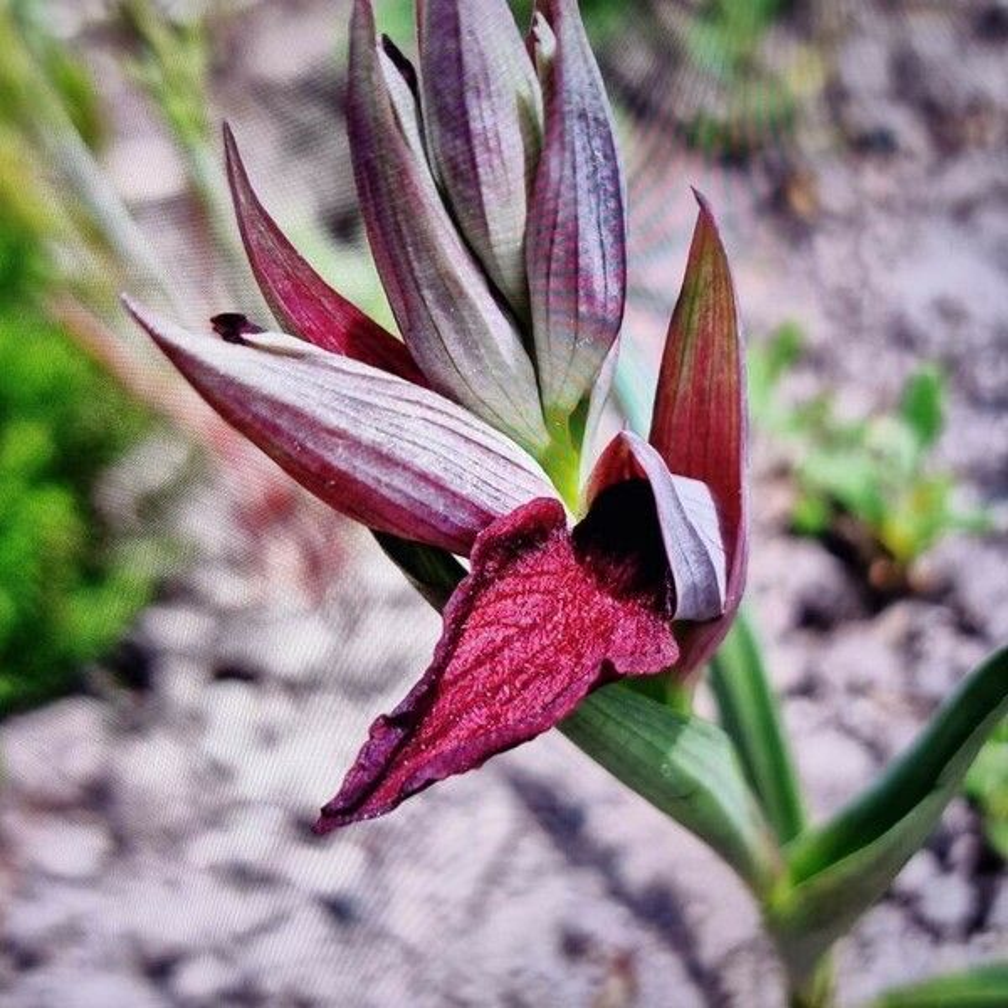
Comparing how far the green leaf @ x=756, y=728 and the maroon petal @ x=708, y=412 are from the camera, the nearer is the maroon petal.
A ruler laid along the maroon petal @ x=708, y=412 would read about 3.2 cm.
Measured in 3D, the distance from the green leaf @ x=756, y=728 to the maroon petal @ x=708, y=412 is 4.5 cm.
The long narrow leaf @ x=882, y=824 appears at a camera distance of 14.6 cm.
